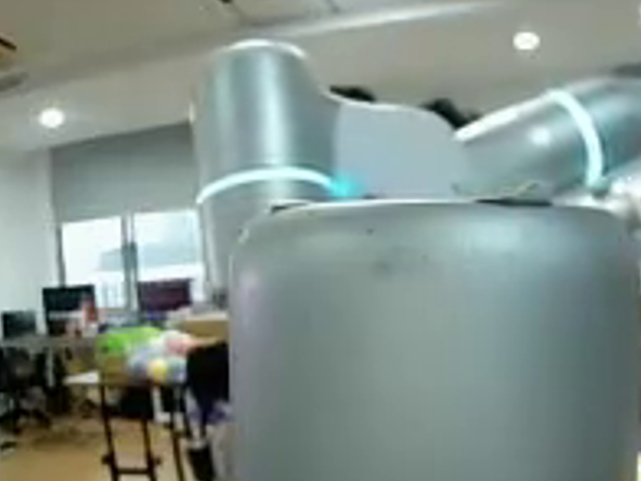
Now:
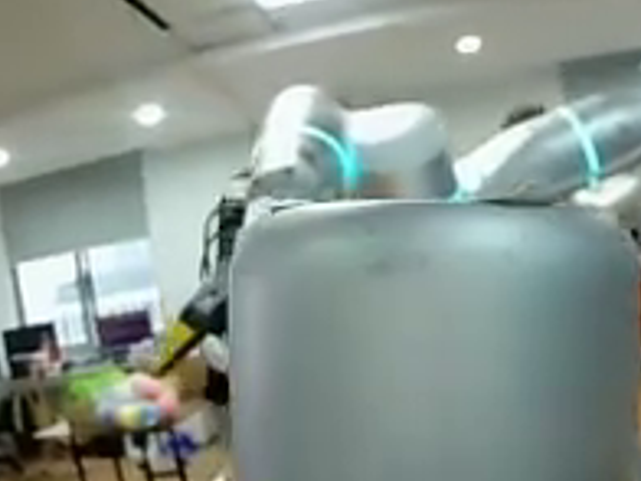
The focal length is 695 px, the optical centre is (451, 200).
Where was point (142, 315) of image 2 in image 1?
[183, 284]
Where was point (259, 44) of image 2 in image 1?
[319, 24]
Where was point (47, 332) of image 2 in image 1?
[86, 293]
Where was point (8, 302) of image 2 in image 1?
[50, 261]
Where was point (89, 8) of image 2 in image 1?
out of view
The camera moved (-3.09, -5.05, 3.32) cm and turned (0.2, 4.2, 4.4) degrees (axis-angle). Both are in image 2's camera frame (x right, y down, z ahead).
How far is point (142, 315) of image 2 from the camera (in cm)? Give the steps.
In image 1: (183, 284)
Lens distortion: too large to triangulate
Estimated depth: about 476.0 cm
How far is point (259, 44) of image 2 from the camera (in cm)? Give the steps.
In image 1: (319, 24)
Lens distortion: too large to triangulate
Estimated depth: about 400.7 cm
